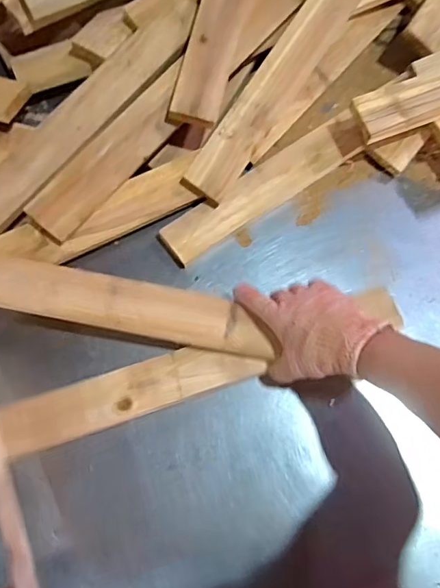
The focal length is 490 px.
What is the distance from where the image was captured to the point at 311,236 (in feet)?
2.220

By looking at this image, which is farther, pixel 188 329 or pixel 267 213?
pixel 267 213

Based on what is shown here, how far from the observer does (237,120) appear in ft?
2.152

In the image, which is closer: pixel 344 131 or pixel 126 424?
pixel 126 424

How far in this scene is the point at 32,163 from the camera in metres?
0.647

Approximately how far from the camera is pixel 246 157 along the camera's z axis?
657 mm

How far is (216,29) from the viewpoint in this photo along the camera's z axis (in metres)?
0.647

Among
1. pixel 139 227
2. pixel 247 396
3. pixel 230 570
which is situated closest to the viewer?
pixel 230 570

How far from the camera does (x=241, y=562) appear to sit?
530mm

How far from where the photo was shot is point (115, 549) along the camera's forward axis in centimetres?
54.5

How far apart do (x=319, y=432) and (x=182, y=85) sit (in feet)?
1.520

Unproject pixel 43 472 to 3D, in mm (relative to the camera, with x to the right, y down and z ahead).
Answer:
(-208, 211, 568)

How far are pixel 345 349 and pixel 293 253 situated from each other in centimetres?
21.6

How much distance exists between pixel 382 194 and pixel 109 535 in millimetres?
568

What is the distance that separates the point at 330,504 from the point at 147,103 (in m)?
0.542

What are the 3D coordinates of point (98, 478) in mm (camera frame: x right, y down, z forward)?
(-143, 218, 568)

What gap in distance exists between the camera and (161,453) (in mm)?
570

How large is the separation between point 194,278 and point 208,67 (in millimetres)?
269

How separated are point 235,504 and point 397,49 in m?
0.698

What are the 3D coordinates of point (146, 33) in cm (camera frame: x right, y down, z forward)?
(-10.2, -35.7, 69.0)

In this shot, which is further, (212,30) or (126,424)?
(212,30)

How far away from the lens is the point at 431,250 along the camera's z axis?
67.2cm

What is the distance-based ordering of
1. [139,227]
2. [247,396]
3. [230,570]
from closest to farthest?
[230,570] < [247,396] < [139,227]
